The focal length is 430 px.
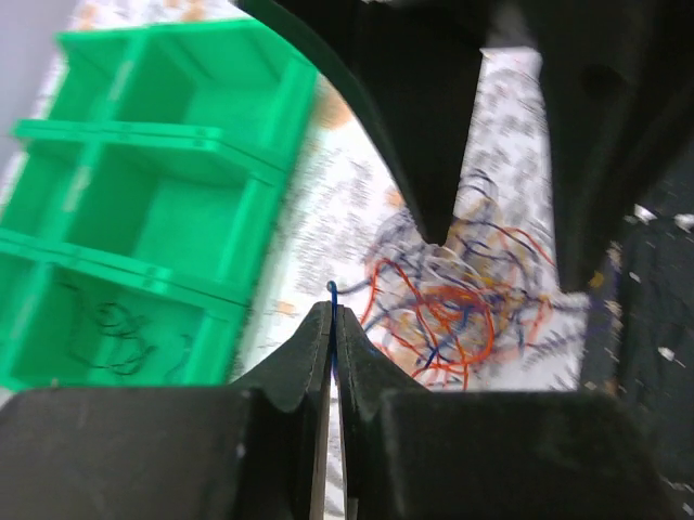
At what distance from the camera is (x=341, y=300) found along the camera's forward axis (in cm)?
35.5

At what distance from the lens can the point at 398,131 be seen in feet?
0.483

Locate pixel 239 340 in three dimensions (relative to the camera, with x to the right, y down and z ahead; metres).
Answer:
(-0.088, 0.068, 0.378)

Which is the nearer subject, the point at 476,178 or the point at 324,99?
the point at 476,178

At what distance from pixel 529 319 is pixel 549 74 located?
246 mm

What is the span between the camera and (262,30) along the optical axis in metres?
0.370

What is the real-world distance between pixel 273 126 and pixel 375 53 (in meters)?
0.256

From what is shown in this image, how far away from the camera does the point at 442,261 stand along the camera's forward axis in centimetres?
33.5

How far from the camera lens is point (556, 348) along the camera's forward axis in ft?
0.955

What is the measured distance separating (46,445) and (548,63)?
10.0cm

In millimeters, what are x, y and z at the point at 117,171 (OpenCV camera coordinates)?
(-215, -90, 412)

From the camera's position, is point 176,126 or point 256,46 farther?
point 256,46

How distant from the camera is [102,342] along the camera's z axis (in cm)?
42.4

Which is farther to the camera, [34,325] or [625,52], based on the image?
[34,325]

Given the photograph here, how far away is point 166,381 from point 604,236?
0.372m

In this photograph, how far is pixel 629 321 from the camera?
0.286 meters

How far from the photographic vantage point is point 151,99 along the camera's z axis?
0.432 metres
